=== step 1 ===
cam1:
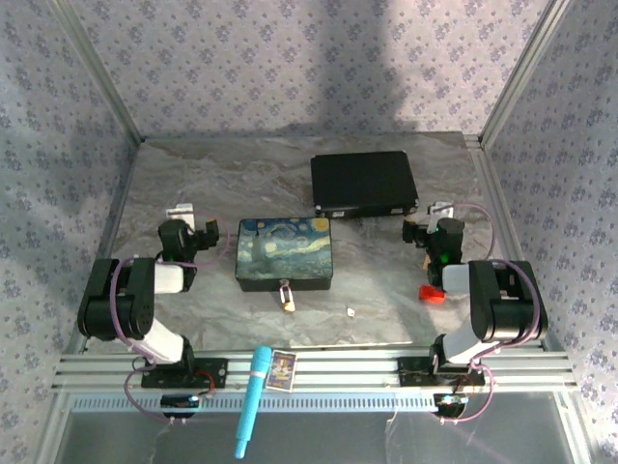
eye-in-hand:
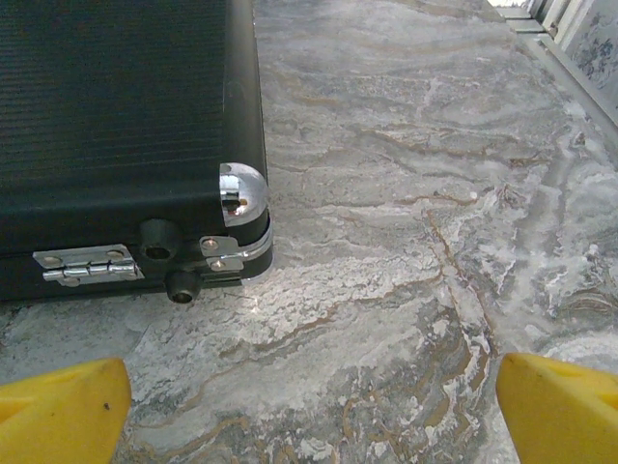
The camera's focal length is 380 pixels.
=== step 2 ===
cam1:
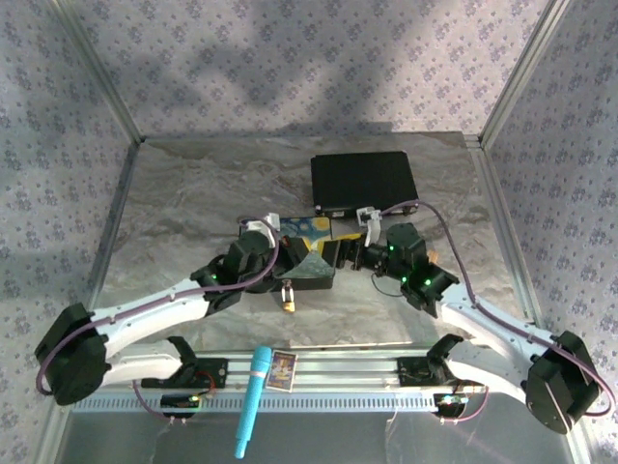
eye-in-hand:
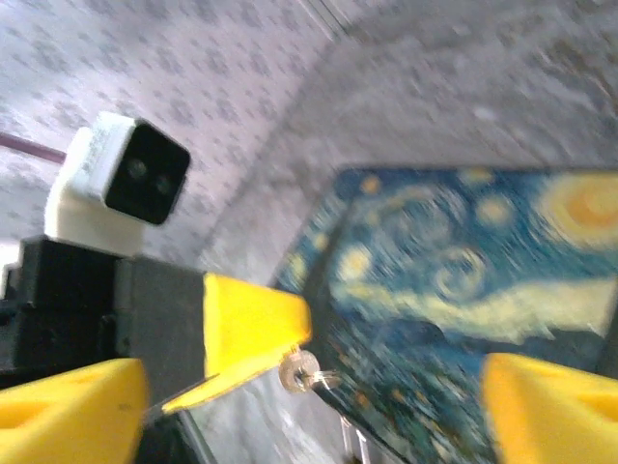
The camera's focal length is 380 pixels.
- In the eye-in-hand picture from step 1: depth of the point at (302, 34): 319mm
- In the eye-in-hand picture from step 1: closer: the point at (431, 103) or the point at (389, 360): the point at (389, 360)
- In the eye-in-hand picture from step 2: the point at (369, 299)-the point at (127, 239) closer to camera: the point at (127, 239)
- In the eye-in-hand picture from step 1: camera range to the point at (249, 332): 162mm
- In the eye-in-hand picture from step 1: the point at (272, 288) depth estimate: 175mm
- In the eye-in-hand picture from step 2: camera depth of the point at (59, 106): 568mm
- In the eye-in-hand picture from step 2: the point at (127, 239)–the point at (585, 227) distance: 209mm
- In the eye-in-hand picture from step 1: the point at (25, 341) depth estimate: 156mm
